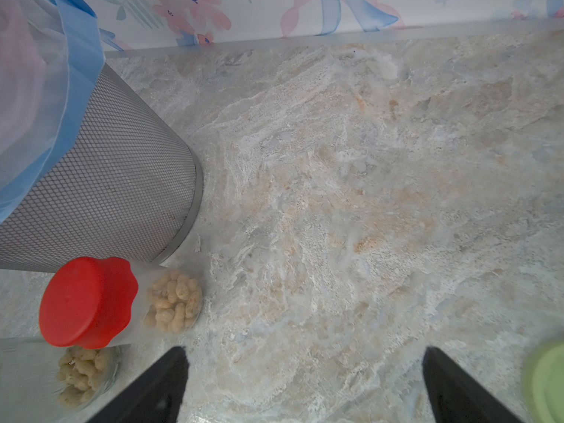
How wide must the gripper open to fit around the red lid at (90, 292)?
Around 70 mm
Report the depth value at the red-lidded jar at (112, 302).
Around 201 mm
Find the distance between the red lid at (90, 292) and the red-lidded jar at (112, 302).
Around 17 mm
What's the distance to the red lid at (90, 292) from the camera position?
Around 197 mm
